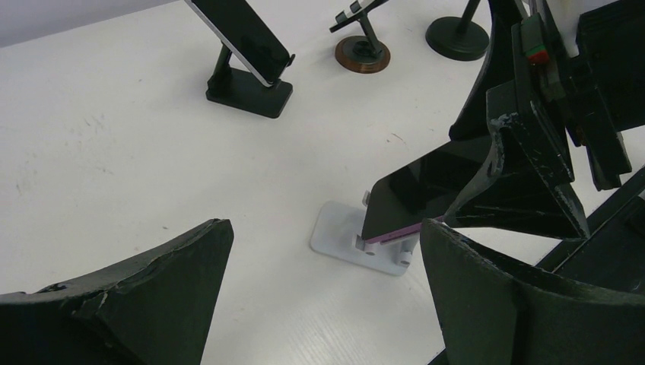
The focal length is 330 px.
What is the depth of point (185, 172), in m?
0.417
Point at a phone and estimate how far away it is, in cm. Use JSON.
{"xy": [229, 15], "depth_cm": 38.1}
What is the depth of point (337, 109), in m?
0.489
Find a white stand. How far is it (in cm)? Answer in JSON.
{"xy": [337, 241], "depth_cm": 37.9}
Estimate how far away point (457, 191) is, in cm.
23.6
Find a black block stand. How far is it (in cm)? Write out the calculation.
Position in the image: (236, 90)
Opposite edges: (215, 71), (283, 106)
Apparent size = √((283 - 215)² + (106 - 71)²) = 76 px
Real size ≈ 11.0 cm
Distance from the camera = focal length × real size / apparent size = 330 × 11.0 / 76 = 47.8 cm
